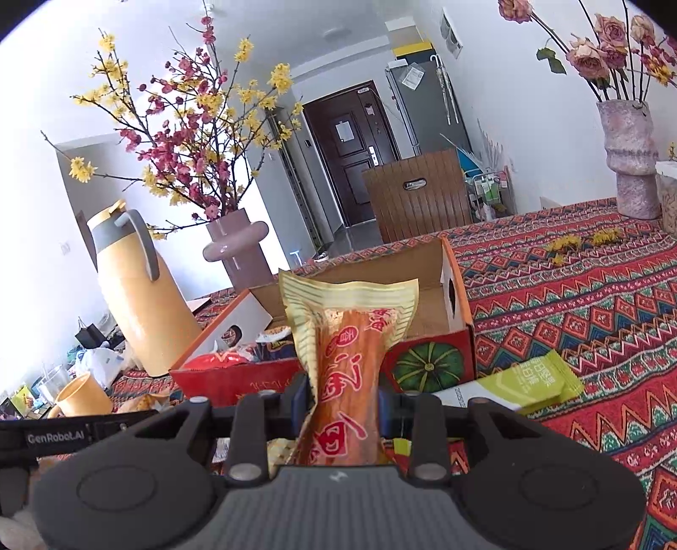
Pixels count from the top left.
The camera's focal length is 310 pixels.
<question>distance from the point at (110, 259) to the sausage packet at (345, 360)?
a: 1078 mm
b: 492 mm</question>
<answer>b: 492 mm</answer>
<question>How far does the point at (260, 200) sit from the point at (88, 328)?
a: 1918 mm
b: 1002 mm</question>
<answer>a: 1918 mm</answer>
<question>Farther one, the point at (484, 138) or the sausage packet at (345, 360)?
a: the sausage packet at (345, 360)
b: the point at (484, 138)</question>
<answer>b: the point at (484, 138)</answer>
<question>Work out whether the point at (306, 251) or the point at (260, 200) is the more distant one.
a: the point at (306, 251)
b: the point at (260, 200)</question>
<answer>a: the point at (306, 251)</answer>
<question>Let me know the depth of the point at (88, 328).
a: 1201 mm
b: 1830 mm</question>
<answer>b: 1830 mm</answer>
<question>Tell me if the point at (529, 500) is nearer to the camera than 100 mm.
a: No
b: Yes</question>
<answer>b: Yes</answer>
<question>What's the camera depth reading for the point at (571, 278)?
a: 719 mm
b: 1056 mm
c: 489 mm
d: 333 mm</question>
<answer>d: 333 mm</answer>
